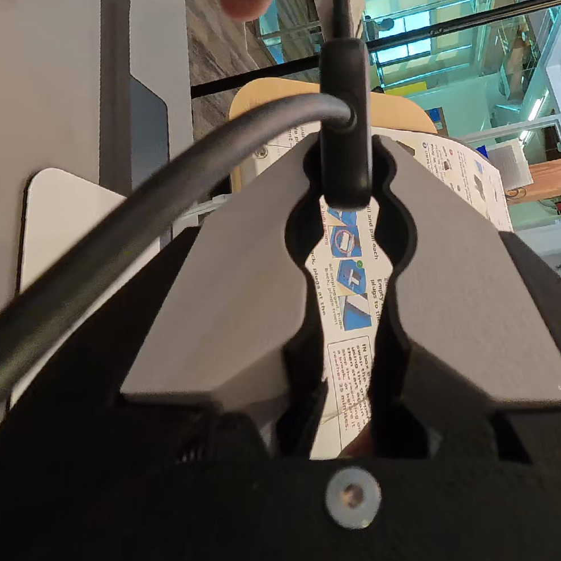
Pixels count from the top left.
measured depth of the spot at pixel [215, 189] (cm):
53
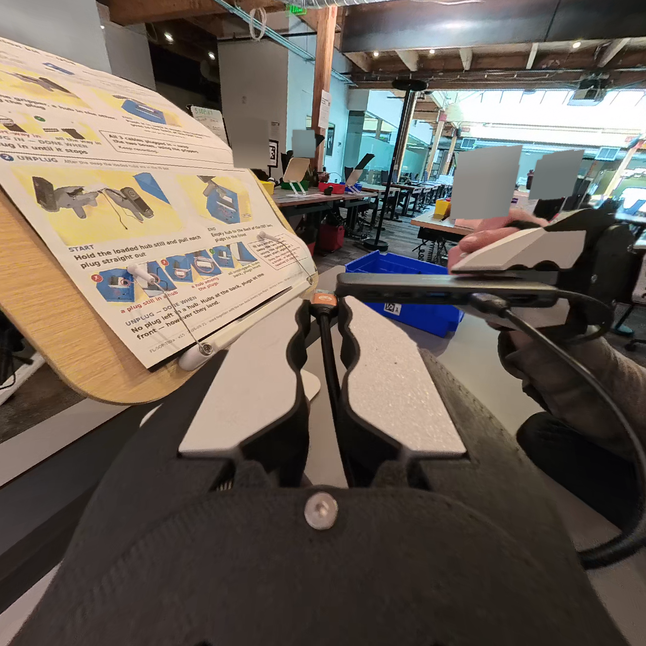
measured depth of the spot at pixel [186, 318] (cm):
24
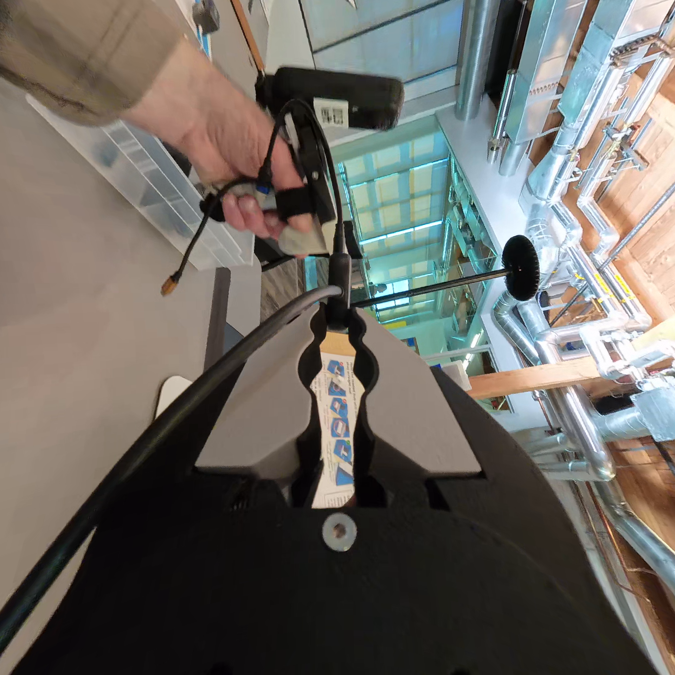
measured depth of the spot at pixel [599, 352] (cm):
220
